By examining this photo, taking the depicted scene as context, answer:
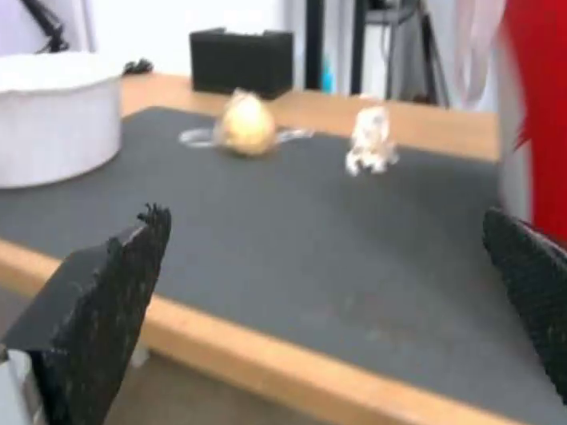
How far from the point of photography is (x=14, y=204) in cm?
47.0

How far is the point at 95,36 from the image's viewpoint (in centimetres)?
112.0

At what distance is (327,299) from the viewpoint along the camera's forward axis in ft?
1.090

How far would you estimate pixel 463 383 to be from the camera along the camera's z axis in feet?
0.861

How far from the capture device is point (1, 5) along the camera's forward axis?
1198mm

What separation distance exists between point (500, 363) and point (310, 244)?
18.7 centimetres

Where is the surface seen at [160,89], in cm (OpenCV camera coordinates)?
(-28.0, -21.1, 90.7)

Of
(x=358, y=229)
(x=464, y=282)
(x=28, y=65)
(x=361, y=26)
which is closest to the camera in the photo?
(x=464, y=282)

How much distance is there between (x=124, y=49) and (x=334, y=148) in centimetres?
76.4

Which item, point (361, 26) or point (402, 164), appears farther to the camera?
point (361, 26)

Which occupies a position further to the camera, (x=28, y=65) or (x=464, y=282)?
(x=28, y=65)

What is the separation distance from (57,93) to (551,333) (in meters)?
0.502

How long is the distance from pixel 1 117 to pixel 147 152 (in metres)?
0.181

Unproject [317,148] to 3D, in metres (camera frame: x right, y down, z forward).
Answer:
(0.053, -0.073, 0.596)

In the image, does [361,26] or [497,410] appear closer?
[497,410]

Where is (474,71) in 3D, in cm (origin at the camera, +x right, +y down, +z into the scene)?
(14.7, -8.2, 29.2)

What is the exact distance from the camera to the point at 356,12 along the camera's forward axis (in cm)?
148.1

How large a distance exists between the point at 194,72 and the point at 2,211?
1.620ft

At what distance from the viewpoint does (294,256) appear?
0.380 m

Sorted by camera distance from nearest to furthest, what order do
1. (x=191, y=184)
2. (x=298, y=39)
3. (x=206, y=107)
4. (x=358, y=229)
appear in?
1. (x=358, y=229)
2. (x=191, y=184)
3. (x=206, y=107)
4. (x=298, y=39)

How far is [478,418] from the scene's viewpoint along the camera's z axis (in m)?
0.243

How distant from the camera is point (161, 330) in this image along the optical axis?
0.321 metres

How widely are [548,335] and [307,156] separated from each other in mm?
486
